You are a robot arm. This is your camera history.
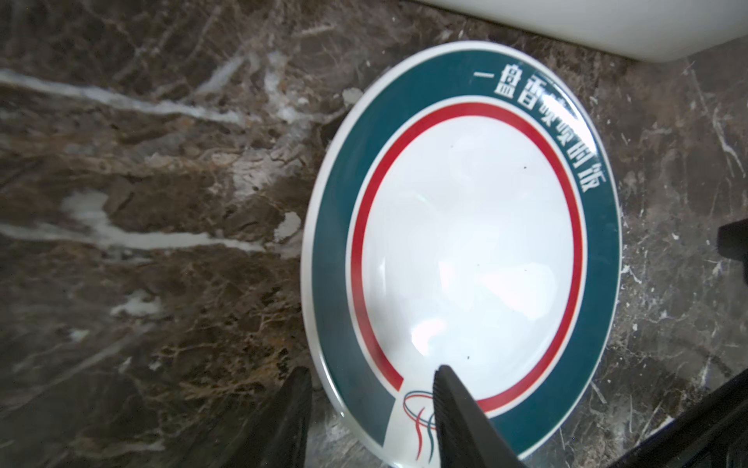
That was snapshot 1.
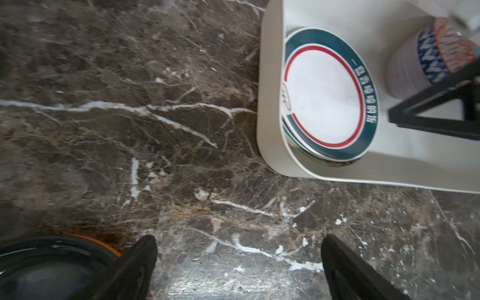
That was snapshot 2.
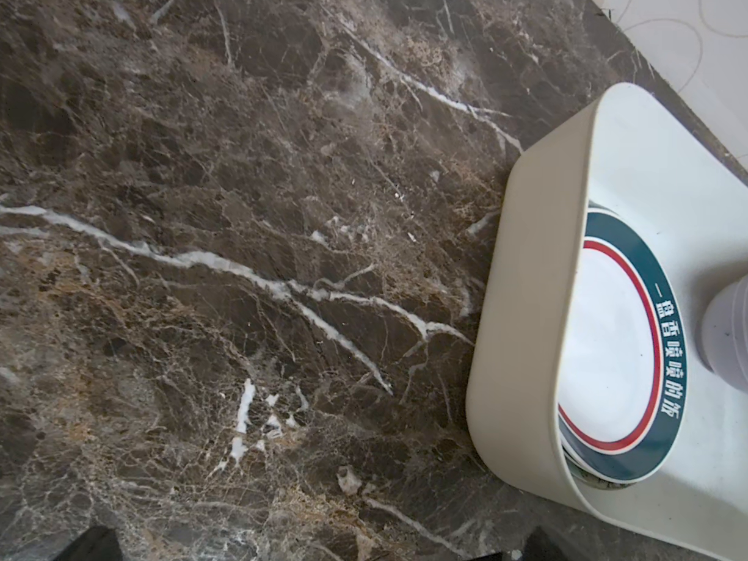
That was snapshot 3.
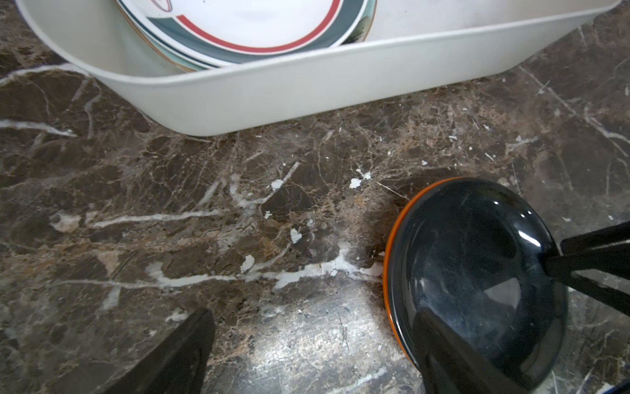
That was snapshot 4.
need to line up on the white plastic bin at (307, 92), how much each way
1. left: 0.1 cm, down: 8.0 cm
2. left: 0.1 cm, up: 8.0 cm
2.
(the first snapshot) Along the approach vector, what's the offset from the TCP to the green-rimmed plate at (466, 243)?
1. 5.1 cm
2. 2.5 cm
1.
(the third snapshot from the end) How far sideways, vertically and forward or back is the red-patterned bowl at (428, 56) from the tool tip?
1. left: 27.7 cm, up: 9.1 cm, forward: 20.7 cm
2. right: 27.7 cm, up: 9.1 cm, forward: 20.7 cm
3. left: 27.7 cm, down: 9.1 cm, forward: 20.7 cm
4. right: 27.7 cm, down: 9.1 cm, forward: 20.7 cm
2.
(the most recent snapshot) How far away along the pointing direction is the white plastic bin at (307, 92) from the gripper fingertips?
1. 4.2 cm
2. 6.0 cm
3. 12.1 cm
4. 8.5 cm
4.
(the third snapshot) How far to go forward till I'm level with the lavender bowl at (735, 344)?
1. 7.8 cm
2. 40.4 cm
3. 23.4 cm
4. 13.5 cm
3.
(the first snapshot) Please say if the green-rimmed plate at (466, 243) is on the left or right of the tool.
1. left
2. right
2.
